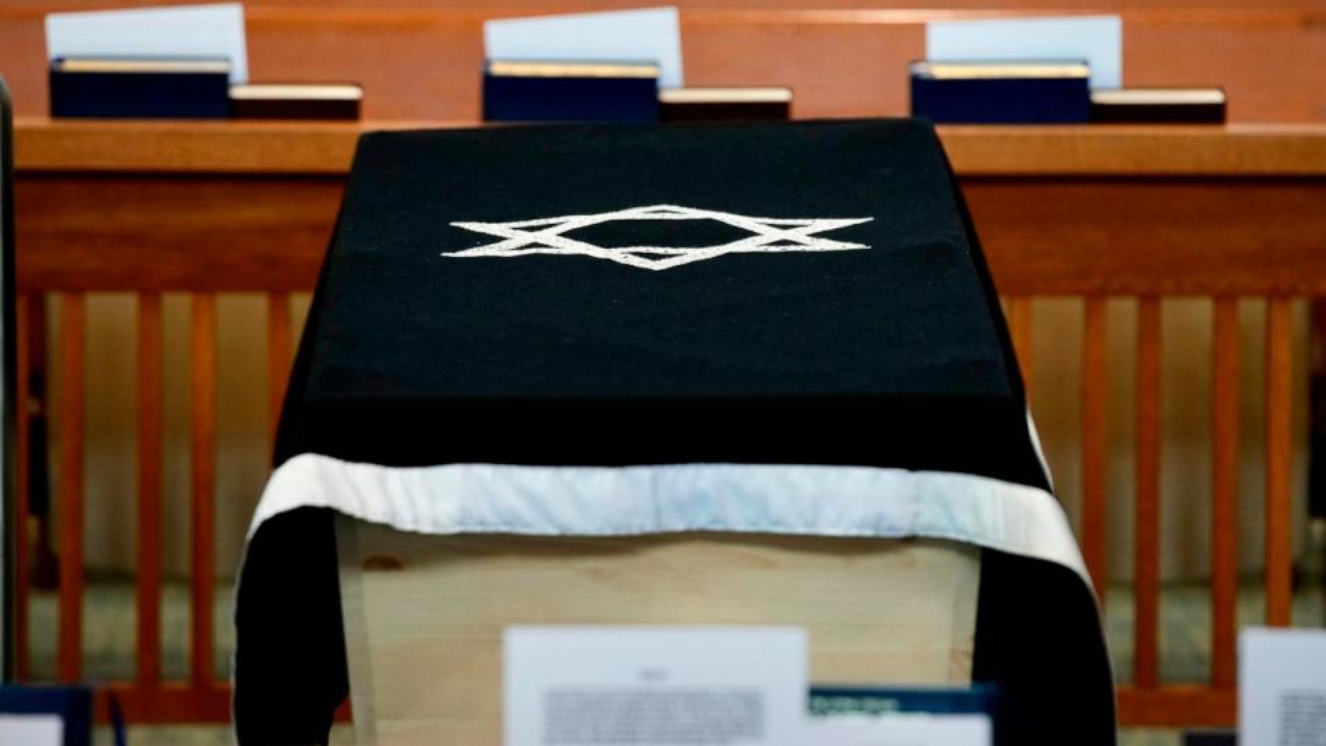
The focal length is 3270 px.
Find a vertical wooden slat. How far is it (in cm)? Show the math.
Pixel: (149, 489)
Edge pixels: (149, 293), (149, 685)
Apparent span = 685 − 293 = 392 px
Physical span ≈ 44.6 cm
Distance = focal length × physical span / apparent span = 3270 × 44.6 / 392 = 372.0 cm
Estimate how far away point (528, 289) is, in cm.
266.2
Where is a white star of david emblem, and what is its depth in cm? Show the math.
Pixel: (658, 254)
Edge pixels: (442, 254), (865, 246)
Apparent span = √((865 − 442)² + (254 − 246)²) = 423 px
Physical span ≈ 35.6 cm
Distance = focal length × physical span / apparent span = 3270 × 35.6 / 423 = 275.2 cm
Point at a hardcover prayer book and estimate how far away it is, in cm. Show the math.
Pixel: (140, 87)
Edge pixels: (50, 87), (228, 89)
Apparent span = √((228 − 50)² + (89 − 87)²) = 178 px
Physical span ≈ 20.2 cm
Distance = focal length × physical span / apparent span = 3270 × 20.2 / 178 = 371.1 cm
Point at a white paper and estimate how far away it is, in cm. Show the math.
Pixel: (593, 39)
Edge pixels: (484, 35), (680, 42)
Apparent span = √((680 − 484)² + (42 − 35)²) = 196 px
Physical span ≈ 22.6 cm
Distance = focal length × physical span / apparent span = 3270 × 22.6 / 196 = 377.1 cm
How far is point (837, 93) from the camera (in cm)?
443.8
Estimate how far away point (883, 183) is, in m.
2.861
